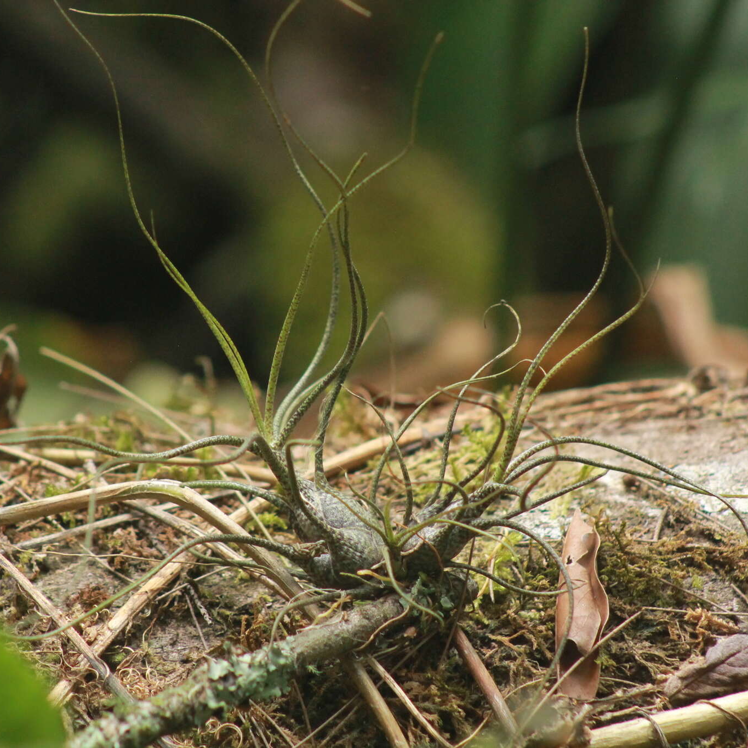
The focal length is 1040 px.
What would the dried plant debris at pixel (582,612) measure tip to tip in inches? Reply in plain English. It's 2.0 inches long.
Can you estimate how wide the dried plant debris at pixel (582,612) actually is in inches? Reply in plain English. Something like 0.5 inches.
